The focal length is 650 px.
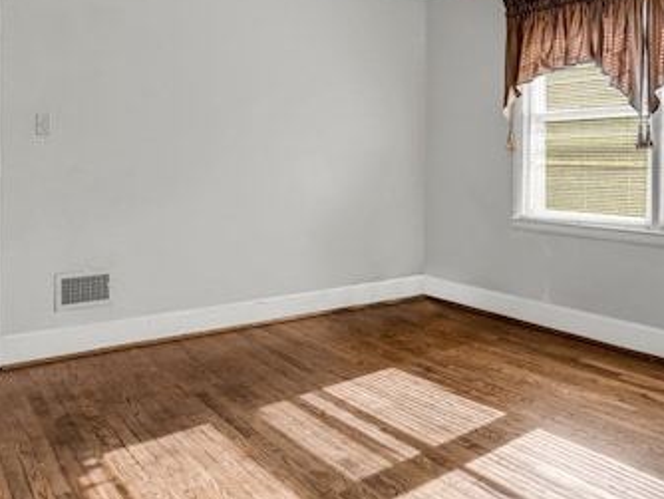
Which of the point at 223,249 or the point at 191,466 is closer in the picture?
the point at 191,466

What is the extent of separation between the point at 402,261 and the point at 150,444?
2905mm

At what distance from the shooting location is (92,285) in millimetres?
4038

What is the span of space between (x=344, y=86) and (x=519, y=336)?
223cm

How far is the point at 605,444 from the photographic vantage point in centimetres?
273

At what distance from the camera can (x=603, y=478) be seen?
2.46 m

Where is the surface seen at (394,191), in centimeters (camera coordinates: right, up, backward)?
(52, 48, -522)

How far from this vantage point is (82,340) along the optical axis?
160 inches

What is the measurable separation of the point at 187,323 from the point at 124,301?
1.45 feet

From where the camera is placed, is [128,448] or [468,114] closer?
[128,448]

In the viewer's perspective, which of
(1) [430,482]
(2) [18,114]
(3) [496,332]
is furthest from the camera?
(3) [496,332]

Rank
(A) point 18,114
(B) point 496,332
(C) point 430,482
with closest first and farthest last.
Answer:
1. (C) point 430,482
2. (A) point 18,114
3. (B) point 496,332

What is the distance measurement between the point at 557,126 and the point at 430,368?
1915 mm

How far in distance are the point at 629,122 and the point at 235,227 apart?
2.67 meters

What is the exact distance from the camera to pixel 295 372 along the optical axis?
3.71 metres

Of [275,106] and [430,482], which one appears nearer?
[430,482]

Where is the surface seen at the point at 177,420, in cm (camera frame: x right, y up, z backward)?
(-69, -75, -312)

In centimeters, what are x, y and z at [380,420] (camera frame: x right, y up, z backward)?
(23, -76, -305)

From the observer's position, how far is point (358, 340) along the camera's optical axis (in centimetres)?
427

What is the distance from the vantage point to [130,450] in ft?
9.25

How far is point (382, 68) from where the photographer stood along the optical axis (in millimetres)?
5014

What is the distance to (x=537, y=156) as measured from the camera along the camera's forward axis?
4.46m

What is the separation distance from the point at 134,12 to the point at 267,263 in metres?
1.89
